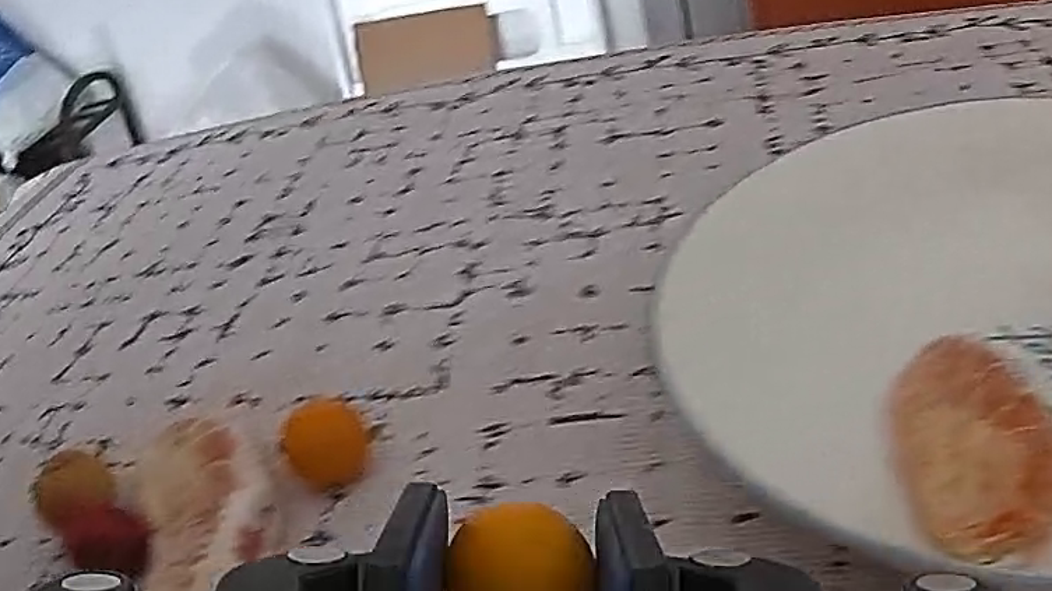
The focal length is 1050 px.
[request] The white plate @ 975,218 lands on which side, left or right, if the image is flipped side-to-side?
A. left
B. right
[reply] A
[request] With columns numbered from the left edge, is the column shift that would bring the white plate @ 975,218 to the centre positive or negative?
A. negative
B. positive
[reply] A
